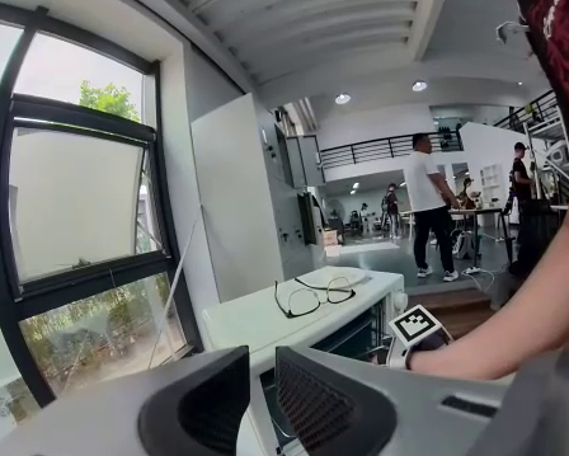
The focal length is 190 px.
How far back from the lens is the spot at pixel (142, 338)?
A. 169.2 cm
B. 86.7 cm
B
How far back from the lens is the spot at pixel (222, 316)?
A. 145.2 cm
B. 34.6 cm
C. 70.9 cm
B
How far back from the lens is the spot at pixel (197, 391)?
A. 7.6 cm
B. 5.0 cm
B
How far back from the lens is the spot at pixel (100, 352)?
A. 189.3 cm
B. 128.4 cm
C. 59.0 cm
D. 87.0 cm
C
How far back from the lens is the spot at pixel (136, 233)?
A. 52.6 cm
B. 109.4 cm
B
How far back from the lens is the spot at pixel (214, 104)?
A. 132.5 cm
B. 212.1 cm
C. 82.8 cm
A
